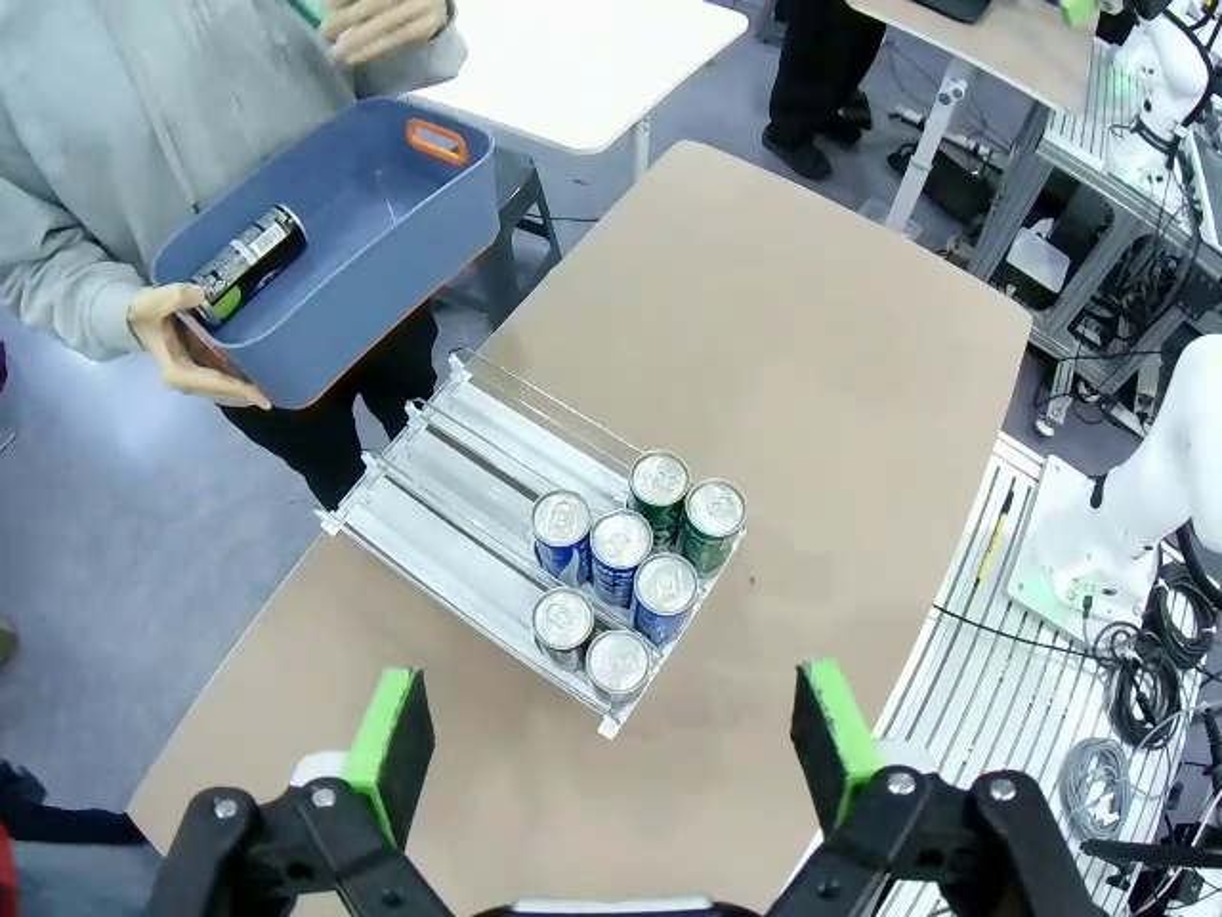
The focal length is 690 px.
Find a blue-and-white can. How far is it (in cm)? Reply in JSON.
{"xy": [562, 514], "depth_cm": 56.8}
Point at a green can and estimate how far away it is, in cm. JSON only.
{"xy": [715, 511], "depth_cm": 56.8}
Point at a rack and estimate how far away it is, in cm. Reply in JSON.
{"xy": [440, 507], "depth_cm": 71.2}
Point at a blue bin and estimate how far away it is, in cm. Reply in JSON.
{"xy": [388, 186], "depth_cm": 63.5}
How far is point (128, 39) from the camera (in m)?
0.381
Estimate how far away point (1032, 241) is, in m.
1.787
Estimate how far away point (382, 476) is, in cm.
72.7
